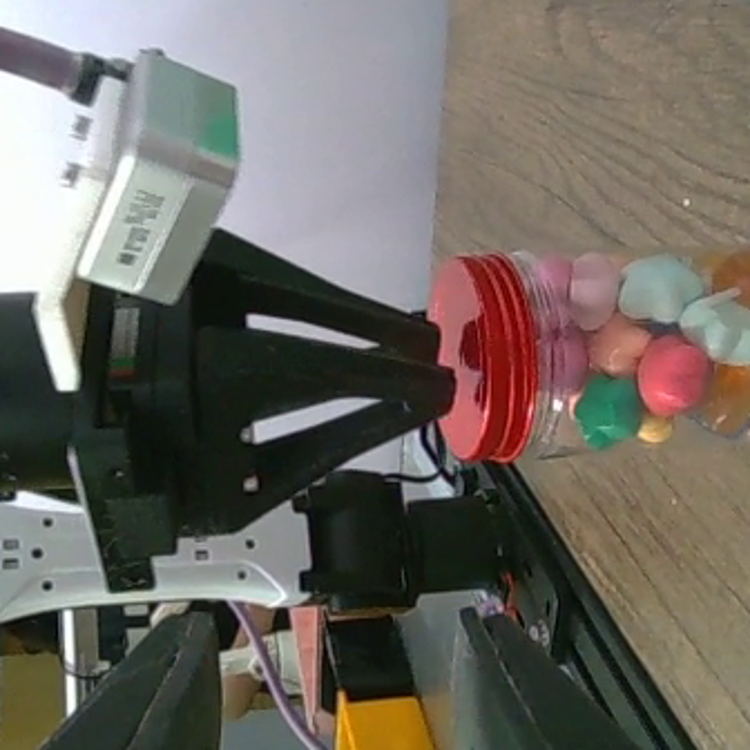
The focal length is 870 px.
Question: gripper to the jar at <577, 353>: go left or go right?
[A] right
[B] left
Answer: [A] right

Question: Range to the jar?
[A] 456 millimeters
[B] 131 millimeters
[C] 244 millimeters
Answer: [C] 244 millimeters

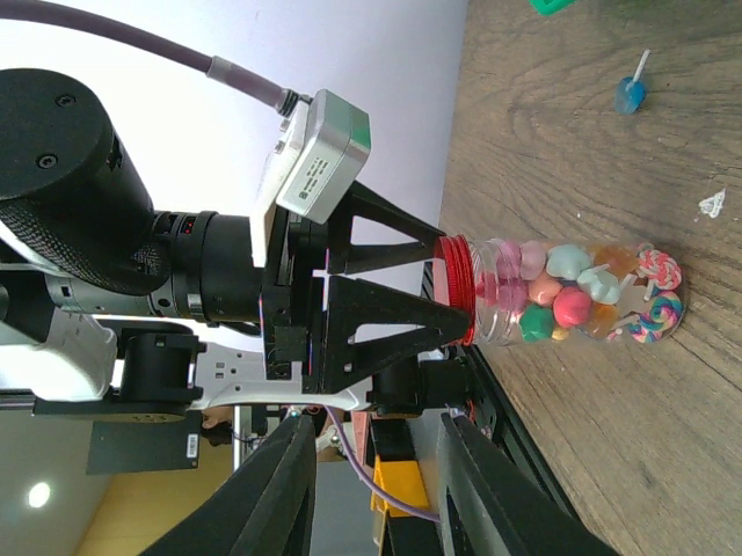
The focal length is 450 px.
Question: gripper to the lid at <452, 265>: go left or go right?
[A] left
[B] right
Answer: [B] right

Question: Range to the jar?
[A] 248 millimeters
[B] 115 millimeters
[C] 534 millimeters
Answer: [A] 248 millimeters

